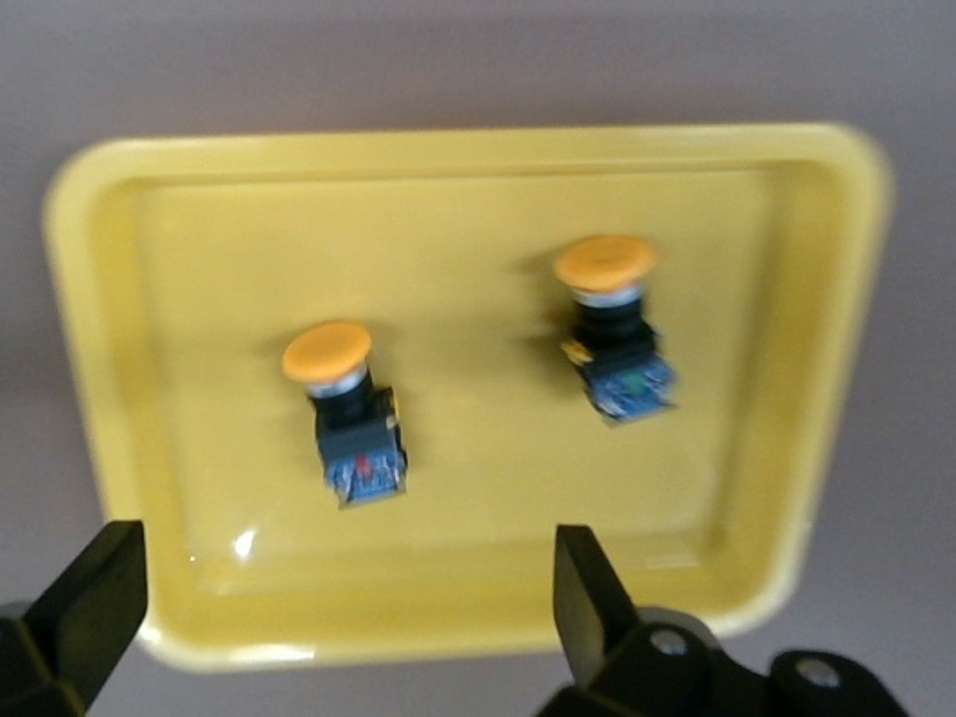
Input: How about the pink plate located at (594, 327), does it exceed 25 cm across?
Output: Not in frame.
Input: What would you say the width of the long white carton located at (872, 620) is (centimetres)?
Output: Long white carton not visible.
